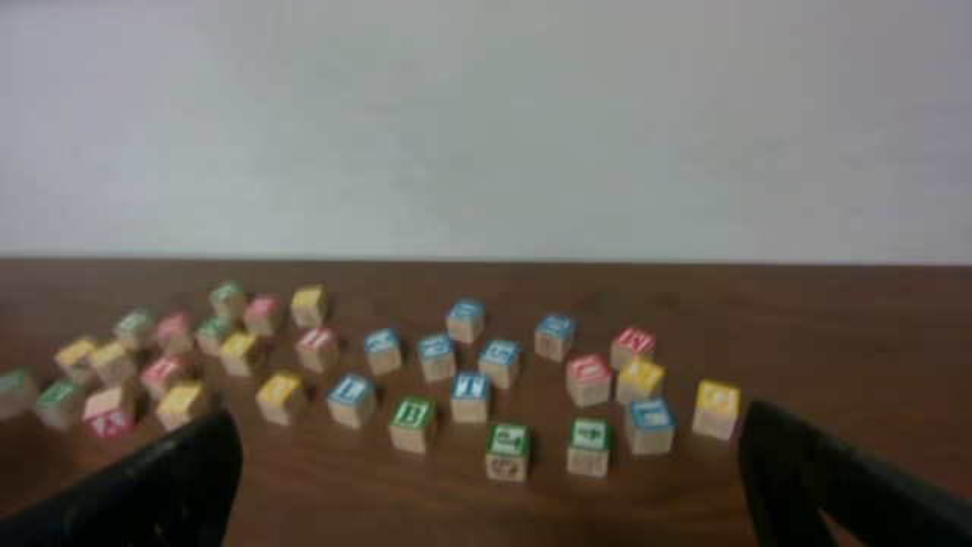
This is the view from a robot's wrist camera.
The approach depth from the fingertips to the green block at <413, 412> is about 25.6 centimeters.
Laterally, the green-edged block at <508, 435> lies away from the gripper tips by 2.0 centimeters to the right.
Along the gripper's pointing direction, the green-edged block at <508, 435> lies ahead of the fingertips by 22.7 centimeters.
Measured sideways from the fingers, the position of the green block at <413, 412> is 5.8 centimeters to the left.
